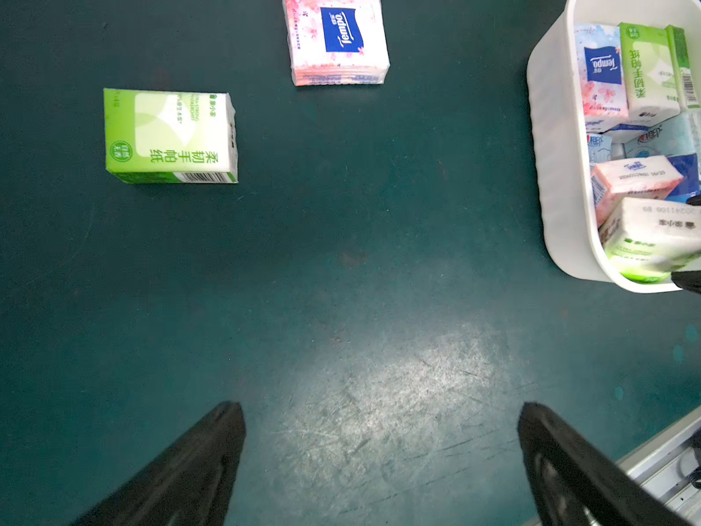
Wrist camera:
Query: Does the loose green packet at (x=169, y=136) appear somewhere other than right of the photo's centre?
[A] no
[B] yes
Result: B
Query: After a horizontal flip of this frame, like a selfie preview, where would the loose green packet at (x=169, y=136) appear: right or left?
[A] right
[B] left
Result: A
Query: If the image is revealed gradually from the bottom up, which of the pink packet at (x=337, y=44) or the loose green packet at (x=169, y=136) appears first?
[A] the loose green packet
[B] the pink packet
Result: A
